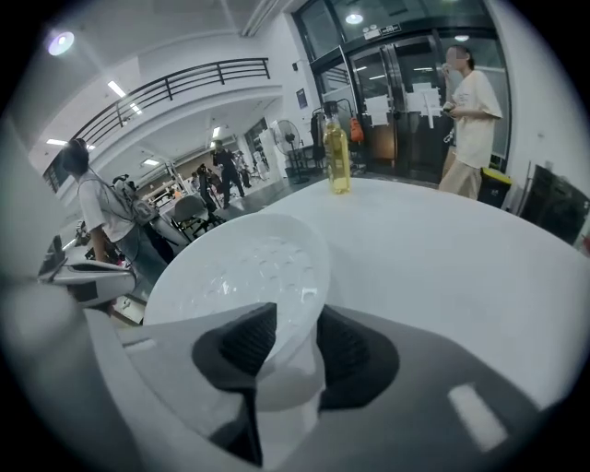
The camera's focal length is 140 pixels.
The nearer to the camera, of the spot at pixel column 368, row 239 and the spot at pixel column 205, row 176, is the spot at pixel column 368, row 239.
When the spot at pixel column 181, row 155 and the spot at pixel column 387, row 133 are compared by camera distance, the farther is the spot at pixel column 181, row 155.
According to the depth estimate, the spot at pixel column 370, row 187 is one foot from the camera.
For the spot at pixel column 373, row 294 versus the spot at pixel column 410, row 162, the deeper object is the spot at pixel column 410, row 162.
